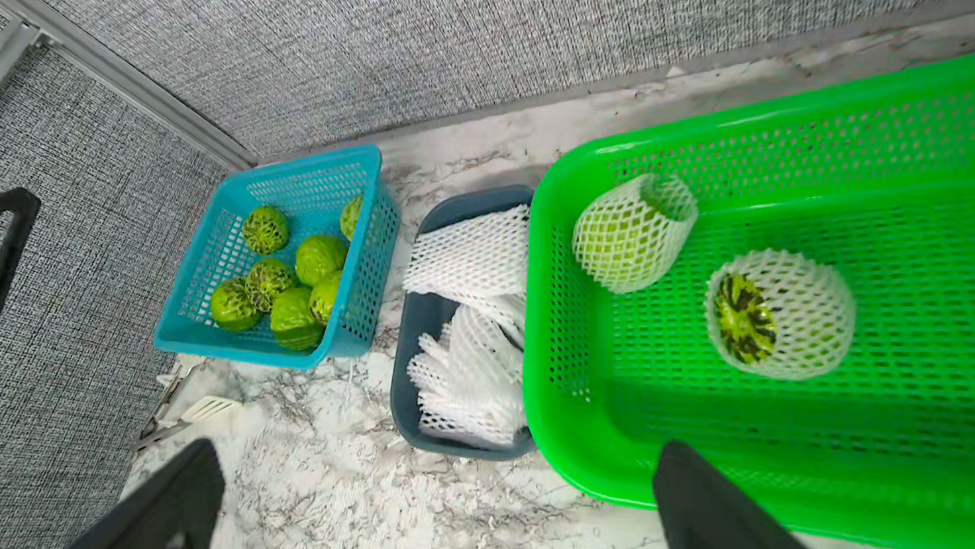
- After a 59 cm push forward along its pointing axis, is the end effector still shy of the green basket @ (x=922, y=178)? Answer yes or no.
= no
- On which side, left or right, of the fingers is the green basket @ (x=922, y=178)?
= right
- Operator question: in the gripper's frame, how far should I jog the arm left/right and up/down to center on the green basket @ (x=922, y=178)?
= right by 35.9 cm and down by 3.7 cm
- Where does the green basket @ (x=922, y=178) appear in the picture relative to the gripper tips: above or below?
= above
